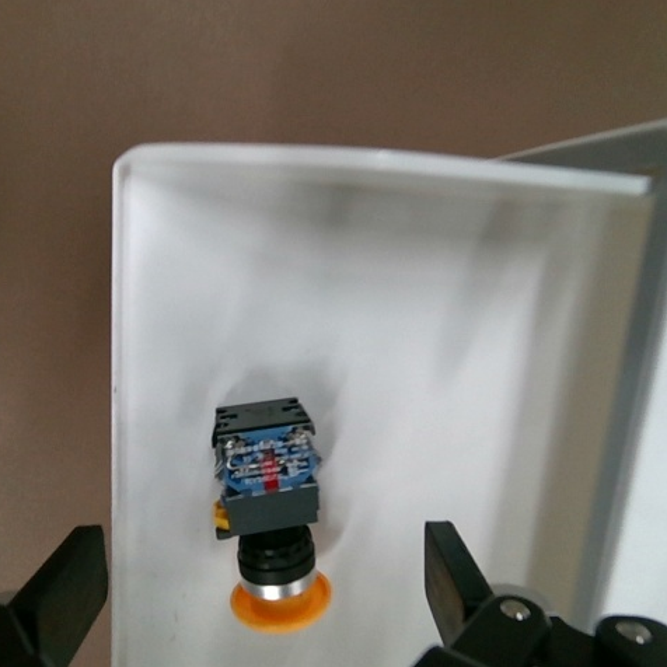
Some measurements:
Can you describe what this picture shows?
Seen from above, a white tray on a brown surface holds an electrical push-button switch with an orange cap, while black gripper fingers reach in from the lower corners.
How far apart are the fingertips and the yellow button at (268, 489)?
2.1 cm
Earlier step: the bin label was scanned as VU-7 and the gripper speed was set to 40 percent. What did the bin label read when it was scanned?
VU-7
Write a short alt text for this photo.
A push-button switch with an orange cap lies in a white tray, with black gripper fingers at the lower edges.
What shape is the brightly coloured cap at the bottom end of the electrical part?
Round, like a disc
